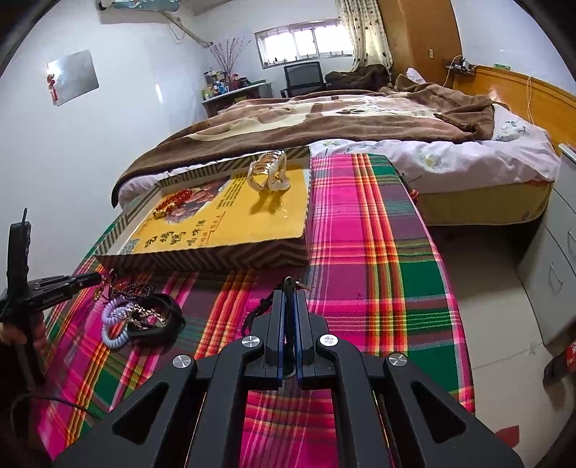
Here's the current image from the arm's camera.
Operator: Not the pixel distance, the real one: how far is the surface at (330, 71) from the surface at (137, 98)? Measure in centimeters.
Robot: 205.4
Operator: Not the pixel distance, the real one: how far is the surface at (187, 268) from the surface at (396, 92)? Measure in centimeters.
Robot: 181.7
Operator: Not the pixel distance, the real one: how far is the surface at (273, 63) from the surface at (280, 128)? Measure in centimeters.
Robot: 215.6
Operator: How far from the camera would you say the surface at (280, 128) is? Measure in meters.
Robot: 0.792
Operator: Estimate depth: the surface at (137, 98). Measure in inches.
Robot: 48.3
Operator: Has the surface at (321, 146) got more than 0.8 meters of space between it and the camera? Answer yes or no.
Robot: no
